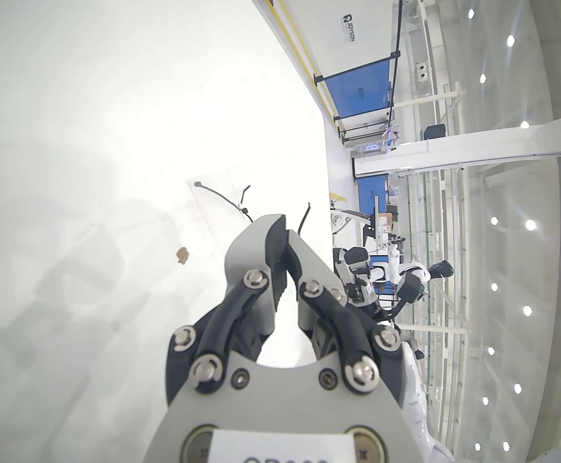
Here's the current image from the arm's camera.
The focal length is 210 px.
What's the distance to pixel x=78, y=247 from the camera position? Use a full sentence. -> Measured from the camera, pixel x=78, y=247 is 4.3 in away.
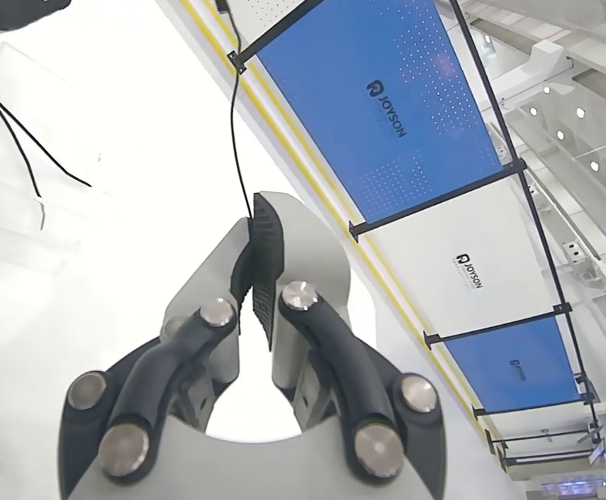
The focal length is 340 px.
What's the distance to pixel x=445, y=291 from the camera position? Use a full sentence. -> Measured from the camera, pixel x=445, y=291 is 117.8 in away.
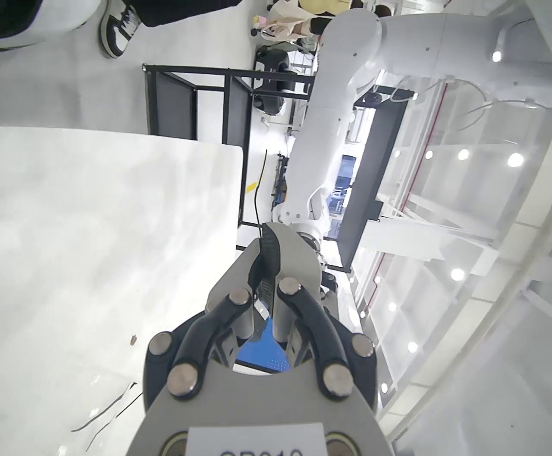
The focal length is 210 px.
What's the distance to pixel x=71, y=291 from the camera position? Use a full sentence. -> Measured from the camera, pixel x=71, y=291 is 6.9 in away.
